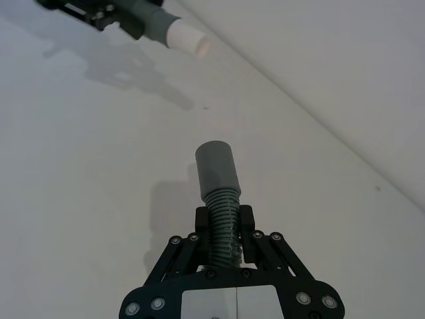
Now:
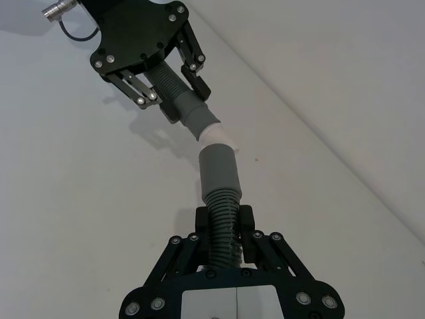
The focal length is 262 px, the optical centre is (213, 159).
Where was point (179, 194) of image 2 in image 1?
[119, 149]
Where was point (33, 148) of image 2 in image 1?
out of view
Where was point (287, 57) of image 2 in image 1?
out of view
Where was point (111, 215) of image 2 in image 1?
[34, 182]
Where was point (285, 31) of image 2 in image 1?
out of view
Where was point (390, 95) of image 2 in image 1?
[338, 18]
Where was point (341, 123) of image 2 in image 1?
[292, 58]
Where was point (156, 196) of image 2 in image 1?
[90, 154]
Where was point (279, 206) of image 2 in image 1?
[234, 149]
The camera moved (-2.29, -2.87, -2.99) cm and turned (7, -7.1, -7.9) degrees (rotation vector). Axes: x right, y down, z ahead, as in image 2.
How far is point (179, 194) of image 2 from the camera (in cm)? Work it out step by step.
In image 1: (119, 149)
Lens distortion: small
Corrected for the turn = (119, 149) rotated by (-7, 7.1, 7.9) degrees = (154, 171)
Parallax in x = 154 - 179 = -25 px
Pixels from centre = 154 - 213 = -59 px
Depth = (focal length * move right - pixels from centre * move ahead) / parallax = (262 * (-2.29) - (-59) * (-2.99)) / (-25) = (-599.98 - 176.41) / (-25) = -776.39 / (-25) = 31.1 cm
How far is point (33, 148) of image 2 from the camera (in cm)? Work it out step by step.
In image 1: out of view, so can't triangulate
Depth by eye ~ 27.8 cm
